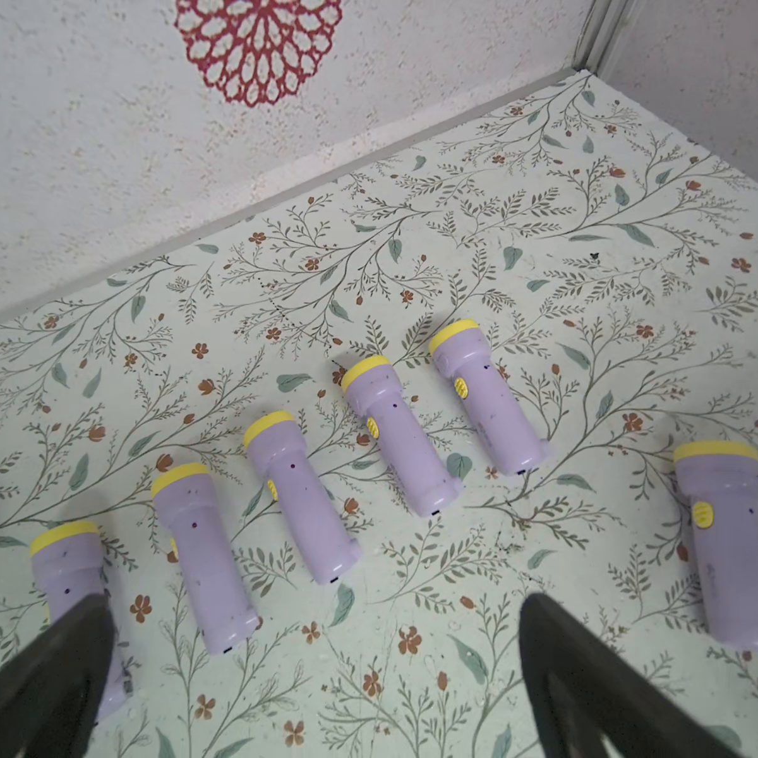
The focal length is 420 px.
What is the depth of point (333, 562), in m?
0.29
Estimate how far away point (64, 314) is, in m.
0.46
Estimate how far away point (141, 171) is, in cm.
44.2
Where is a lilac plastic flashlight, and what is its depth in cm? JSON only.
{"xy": [715, 467], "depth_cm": 28.9}
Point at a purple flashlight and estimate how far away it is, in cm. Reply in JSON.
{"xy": [273, 440], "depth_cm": 32.5}
